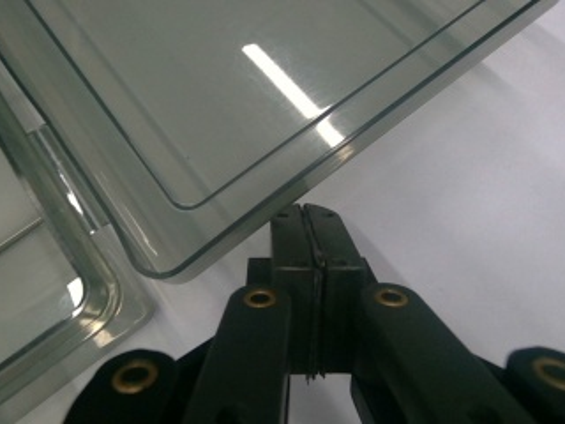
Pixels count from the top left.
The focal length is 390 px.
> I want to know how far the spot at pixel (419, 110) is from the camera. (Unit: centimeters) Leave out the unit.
12.9
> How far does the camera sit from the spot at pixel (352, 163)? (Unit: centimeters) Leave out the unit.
12.3
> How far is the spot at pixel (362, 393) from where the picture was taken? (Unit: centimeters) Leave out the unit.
7.2
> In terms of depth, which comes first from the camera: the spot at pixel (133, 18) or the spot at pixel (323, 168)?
spot at pixel (323, 168)
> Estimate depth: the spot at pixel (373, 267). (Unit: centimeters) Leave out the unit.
11.3
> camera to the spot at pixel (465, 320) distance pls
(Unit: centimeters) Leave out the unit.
10.7
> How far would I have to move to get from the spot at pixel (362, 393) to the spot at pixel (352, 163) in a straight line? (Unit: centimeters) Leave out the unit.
7.1
